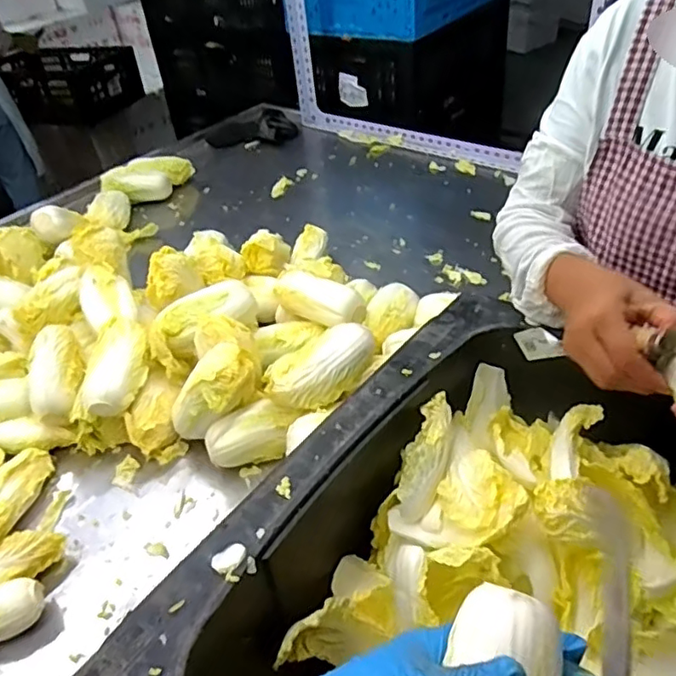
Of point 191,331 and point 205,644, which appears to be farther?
point 191,331

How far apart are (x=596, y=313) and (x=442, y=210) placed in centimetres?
73.5

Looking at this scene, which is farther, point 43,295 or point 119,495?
point 43,295

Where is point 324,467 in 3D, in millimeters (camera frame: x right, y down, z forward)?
(-12, 116, 531)

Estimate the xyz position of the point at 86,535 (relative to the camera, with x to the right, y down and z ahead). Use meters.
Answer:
(-0.288, 0.226, 0.681)

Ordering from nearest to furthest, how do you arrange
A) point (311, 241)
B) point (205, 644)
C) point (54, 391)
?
point (205, 644)
point (54, 391)
point (311, 241)

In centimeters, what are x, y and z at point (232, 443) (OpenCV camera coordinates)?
(-12.5, 12.5, 70.6)

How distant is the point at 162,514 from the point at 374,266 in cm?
55.6

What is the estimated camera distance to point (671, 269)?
60.3 cm

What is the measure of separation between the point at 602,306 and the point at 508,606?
29.0 cm

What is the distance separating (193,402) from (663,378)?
0.49 meters

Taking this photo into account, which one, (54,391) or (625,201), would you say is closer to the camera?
(625,201)

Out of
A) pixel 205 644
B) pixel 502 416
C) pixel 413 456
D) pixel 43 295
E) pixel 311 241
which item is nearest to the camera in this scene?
pixel 205 644

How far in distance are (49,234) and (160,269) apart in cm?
39.1

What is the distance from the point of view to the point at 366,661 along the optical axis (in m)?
0.32

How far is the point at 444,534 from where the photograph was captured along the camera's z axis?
1.890 ft

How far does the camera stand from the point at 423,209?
47.50 inches

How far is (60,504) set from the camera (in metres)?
0.72

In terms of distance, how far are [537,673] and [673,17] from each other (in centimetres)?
59.8

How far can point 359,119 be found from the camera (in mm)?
1594

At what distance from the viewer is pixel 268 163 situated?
144.2cm

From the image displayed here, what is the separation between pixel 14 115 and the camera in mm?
2394

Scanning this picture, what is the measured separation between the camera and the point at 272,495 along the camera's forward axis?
1.703 feet
